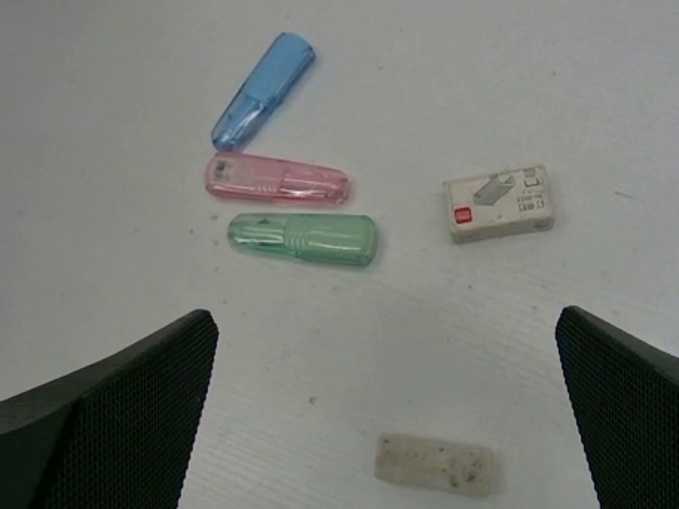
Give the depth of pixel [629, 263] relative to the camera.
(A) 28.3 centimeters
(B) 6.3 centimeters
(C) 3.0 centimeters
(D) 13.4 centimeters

(A) 28.3 centimeters

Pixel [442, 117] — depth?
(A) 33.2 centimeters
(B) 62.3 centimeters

(A) 33.2 centimeters

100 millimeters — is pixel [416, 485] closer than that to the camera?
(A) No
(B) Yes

(A) No

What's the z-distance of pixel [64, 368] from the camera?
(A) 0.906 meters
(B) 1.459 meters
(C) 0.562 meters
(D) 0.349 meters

(D) 0.349 meters

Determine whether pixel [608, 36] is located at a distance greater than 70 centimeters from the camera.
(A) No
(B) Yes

(A) No

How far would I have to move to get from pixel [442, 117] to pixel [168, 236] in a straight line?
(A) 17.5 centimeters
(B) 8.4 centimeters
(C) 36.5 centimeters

(A) 17.5 centimeters

